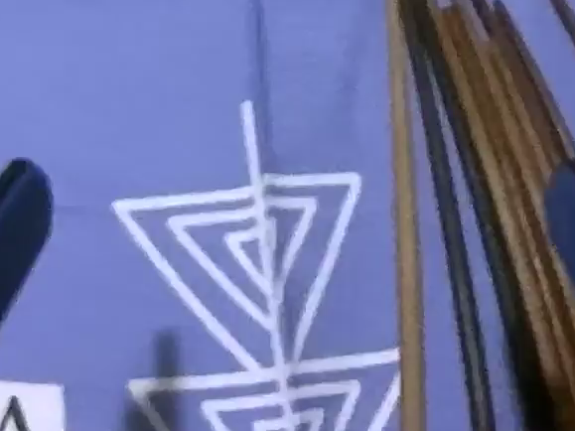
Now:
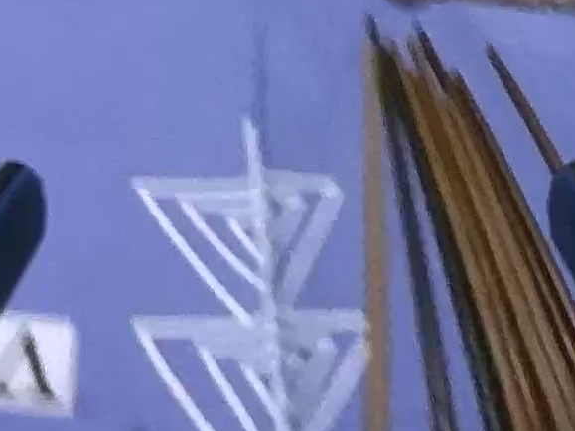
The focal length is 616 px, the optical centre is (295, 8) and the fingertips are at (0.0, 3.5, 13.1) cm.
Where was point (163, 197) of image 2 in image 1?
[152, 223]
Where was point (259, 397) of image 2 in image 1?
out of view
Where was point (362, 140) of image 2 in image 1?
[387, 108]
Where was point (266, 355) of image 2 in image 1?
[278, 406]
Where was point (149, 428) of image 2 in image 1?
out of view
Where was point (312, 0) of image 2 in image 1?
out of view
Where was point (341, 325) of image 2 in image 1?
[363, 360]
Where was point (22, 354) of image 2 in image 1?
[10, 425]
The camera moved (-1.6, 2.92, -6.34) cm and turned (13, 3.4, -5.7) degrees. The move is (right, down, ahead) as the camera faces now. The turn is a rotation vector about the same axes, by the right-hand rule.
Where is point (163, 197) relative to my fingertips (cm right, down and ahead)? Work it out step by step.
Same point in image 1: (152, 223)
Lens distortion: significant, but it mostly cancels in the depth
With the camera's turn undone = (152, 223) rotated by (-13, -3.4, 5.7) degrees = (63, 382)
Shift in y = 382 - 197 = 185 px
Pixels from centre = 382 - 8 = 374 px
Depth = (focal length · move down - pixels from centre · move ahead) / shift = (616 · 2.92 - 374 · (-6.34)) / 185 = (1798.72 - (-2371.16)) / 185 = 4169.88 / 185 = 22.5 cm
Right of the camera ≈ -5.1 cm
Down from the camera ≈ 7.3 cm
From the fingertips = (right, down, depth) - fingertips = (-5.1, 7.3, 22.5) - (0.0, 3.5, 13.1) = (-5.1, 3.8, 9.4) cm
Between the fingers? no
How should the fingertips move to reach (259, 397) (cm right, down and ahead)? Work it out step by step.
Same point in image 1: out of view, so can't triangulate
Estimated depth ≈ 17.2 cm
Right of the camera ≈ -1.2 cm
Down from the camera ≈ 12.8 cm
From the fingertips = (right, down, depth) - fingertips = (-1.2, 12.8, 17.2) - (0.0, 3.5, 13.1) = (-1.2, 9.3, 4.1) cm
Between the fingers? no
